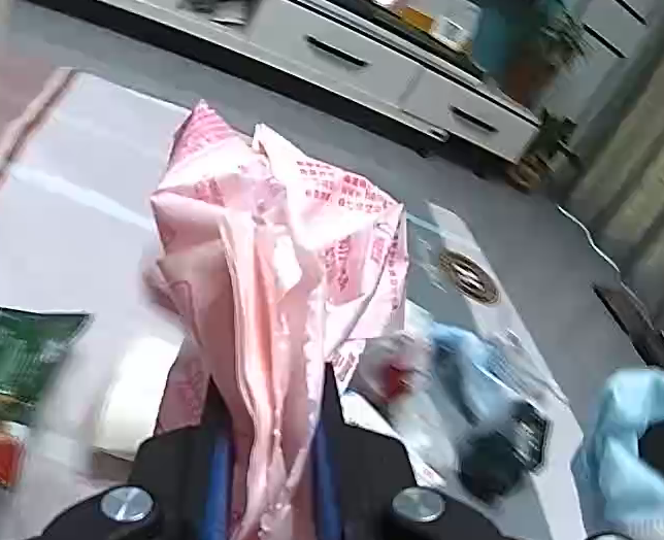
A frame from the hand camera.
Q: Depth estimate for pixel 436,59, please.
(1) 4.18 m
(2) 2.09 m
(3) 8.36 m
A: 2
Q: If I drew a straight line from pixel 436,59 to pixel 96,310, how long would it be?
(1) 1.96 m
(2) 0.92 m
(3) 0.20 m
(4) 0.43 m
A: 1
Q: checking depth order, pixel 619,410 or pixel 534,180 nearer the camera?
(1) pixel 619,410
(2) pixel 534,180
A: 1
Q: depth of pixel 624,212
(1) 4.59 m
(2) 2.64 m
A: 2
Q: the depth at pixel 96,310?
(1) 1.18 m
(2) 0.35 m
(3) 0.64 m
(4) 0.19 m
A: 2
Q: Give the depth of pixel 564,254 relative to the camera.
(1) 20.13 m
(2) 2.37 m
(3) 4.83 m
(4) 9.86 m
A: 2
Q: I want to know how far pixel 636,107 is from the camera.
(1) 1.76 m
(2) 5.95 m
(3) 3.96 m
(4) 2.64 m
A: 4
